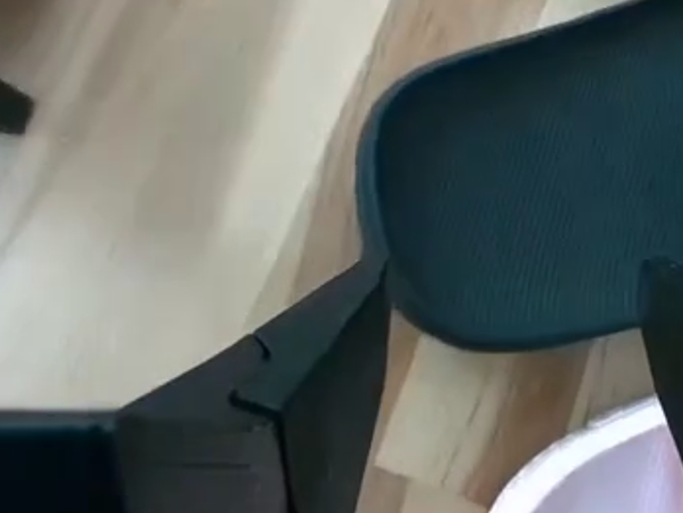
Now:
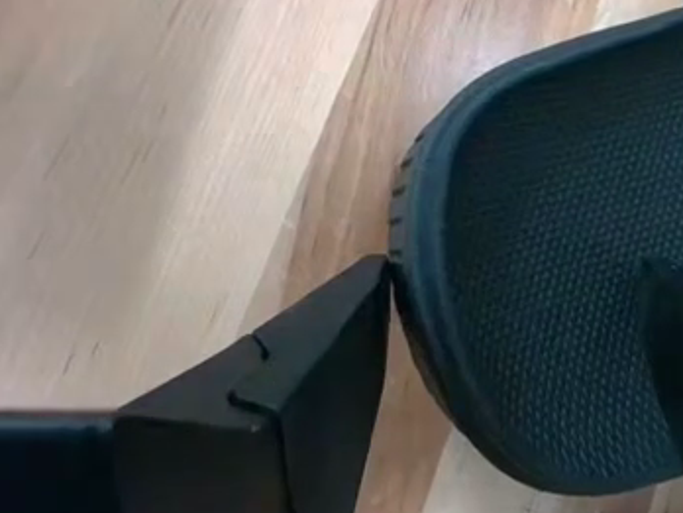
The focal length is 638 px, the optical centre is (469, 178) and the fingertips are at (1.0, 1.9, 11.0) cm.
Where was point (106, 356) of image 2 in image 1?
[195, 270]
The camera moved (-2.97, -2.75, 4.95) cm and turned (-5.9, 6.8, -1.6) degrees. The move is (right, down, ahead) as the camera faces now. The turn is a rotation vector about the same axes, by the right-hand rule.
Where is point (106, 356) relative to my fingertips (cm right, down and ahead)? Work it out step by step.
In image 1: (195, 270)
Lens distortion: small
Without the rotation = (195, 270) rotated by (5.9, -6.8, 1.6) degrees = (101, 198)
Parallax in y = 198 - 356 = -158 px
Pixels from centre = 198 - 178 = 20 px
Depth = (focal length * move down - pixels from centre * move ahead) / parallax = (638 * (-2.75) - 20 * 4.95) / (-158) = (-1754.5 - 99) / (-158) = -1853.5 / (-158) = 11.7 cm
Right of the camera = (x - centre x) * depth / focal length = (106 - 469) * 11.7 / 638 = -6.7 cm
Down from the camera = (y - centre y) * depth / focal length = (356 - 178) * 11.7 / 638 = 3.3 cm
Offset = (right, down, depth) - fingertips = (-6.7, 3.3, 11.7) - (1.0, 1.9, 11.0) = (-7.7, 1.4, 0.7) cm
Between the fingers? no
